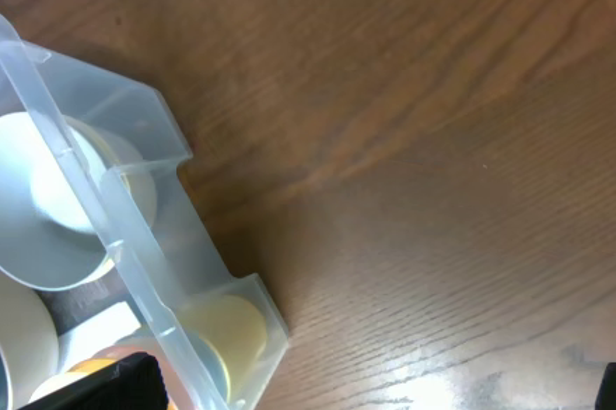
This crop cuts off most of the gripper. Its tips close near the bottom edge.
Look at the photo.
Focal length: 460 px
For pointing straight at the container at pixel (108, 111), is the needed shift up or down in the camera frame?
up
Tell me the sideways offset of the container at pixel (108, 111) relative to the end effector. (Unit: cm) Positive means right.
-18.0
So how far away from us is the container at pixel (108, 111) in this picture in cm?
30.3
